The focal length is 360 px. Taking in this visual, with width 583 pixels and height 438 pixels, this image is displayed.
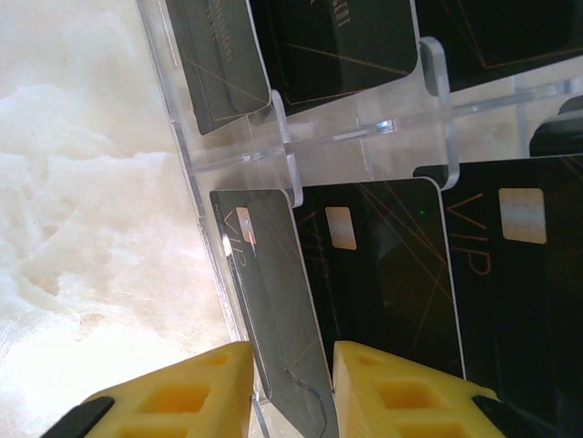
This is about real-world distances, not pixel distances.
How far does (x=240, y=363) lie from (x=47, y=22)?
0.396ft

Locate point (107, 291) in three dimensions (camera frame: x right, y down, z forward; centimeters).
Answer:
(-6.7, 2.5, 13.1)

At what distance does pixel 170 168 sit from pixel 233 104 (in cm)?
4.5

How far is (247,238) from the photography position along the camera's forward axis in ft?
0.357

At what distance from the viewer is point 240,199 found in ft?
0.341

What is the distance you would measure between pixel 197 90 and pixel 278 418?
0.434ft

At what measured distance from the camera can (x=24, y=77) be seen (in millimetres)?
115

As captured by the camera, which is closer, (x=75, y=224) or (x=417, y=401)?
(x=417, y=401)

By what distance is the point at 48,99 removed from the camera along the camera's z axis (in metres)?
0.117

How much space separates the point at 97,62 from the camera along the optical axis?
117mm

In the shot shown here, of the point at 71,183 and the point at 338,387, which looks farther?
the point at 71,183

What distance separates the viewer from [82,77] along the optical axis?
117 mm

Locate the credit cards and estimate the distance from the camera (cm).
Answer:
(383, 274), 8.0 cm

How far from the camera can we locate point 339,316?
93 millimetres

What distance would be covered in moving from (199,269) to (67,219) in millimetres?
49

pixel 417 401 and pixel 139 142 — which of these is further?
pixel 139 142

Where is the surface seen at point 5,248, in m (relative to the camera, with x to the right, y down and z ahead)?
(-0.099, 0.009, 0.123)

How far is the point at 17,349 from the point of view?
0.424 feet
